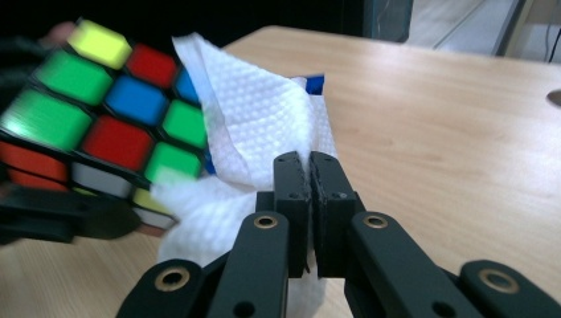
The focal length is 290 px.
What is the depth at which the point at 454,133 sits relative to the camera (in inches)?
12.00

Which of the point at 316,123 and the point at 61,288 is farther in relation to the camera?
the point at 61,288

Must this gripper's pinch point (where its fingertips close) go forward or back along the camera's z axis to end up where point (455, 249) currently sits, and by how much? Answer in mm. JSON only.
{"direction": "forward", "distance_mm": 99}

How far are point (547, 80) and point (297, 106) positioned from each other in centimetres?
40.0

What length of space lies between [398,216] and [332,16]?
4.452 feet

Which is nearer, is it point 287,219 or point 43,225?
point 287,219

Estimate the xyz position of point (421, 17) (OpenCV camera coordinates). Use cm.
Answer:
(112.2, -111.4, 225.8)

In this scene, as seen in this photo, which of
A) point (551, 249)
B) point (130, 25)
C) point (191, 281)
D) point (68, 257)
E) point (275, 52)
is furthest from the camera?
point (130, 25)

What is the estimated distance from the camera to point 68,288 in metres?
0.24

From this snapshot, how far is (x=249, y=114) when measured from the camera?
136 millimetres

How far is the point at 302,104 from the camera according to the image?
0.407ft

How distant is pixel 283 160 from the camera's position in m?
0.10

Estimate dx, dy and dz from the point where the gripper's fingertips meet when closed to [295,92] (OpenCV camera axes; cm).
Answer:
(-0.1, -3.7, 1.8)

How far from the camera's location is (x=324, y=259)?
3.01 inches

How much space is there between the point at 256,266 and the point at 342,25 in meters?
1.53

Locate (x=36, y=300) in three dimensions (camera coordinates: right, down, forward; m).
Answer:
(-0.200, 0.116, 0.236)

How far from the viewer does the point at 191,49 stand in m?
0.15

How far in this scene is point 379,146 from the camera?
0.31 m

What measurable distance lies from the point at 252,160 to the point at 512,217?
0.722ft

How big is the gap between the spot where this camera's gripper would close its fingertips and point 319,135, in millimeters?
26

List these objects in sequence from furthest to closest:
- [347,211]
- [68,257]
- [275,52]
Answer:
[275,52], [68,257], [347,211]

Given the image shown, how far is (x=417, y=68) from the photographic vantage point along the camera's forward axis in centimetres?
42.0

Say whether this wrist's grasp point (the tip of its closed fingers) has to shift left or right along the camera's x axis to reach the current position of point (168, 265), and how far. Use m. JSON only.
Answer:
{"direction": "left", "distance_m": 0.031}

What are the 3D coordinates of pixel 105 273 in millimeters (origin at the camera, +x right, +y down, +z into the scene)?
(-149, 98, 243)

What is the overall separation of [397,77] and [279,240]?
0.41m

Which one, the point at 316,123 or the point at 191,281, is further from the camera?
the point at 316,123

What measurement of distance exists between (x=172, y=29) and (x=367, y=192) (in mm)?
1129
